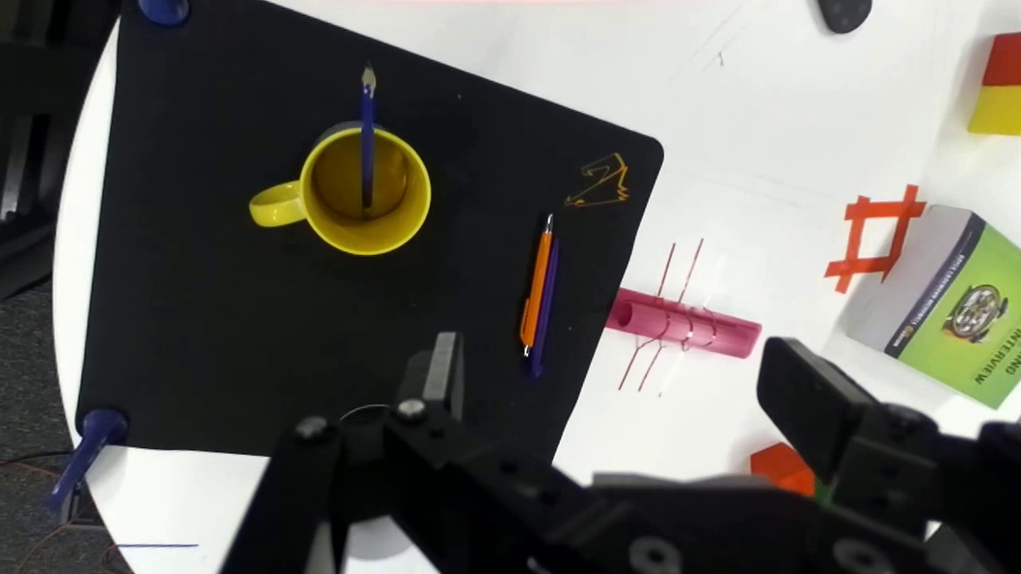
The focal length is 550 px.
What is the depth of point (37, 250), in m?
0.689
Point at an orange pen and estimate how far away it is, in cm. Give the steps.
Pixel: (530, 321)
Opposite edges: (524, 354), (548, 216)
Size in pixels = √((548 - 524)² + (354 - 216)²) = 140 px
Real size ≈ 13.6 cm
Depth = focal length × real size / size in pixels = 550 × 13.6 / 140 = 53.4 cm
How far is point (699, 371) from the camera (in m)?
0.603
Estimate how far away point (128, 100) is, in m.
0.378
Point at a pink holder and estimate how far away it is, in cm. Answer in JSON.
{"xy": [654, 317], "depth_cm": 53.5}
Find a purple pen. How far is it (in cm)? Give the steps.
Pixel: (554, 249)
Opposite edges: (533, 376), (554, 239)
Size in pixels = √((554 - 533)² + (376 - 239)²) = 139 px
Real size ≈ 13.7 cm
Depth = focal length × real size / size in pixels = 550 × 13.7 / 139 = 54.2 cm
